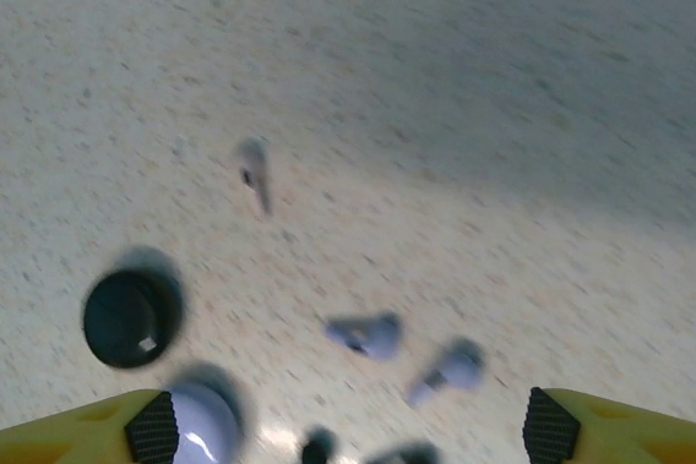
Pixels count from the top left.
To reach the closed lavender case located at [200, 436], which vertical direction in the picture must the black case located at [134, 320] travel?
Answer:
down
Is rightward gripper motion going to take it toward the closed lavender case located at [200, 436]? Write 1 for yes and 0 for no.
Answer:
0
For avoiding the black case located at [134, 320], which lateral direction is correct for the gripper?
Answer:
right
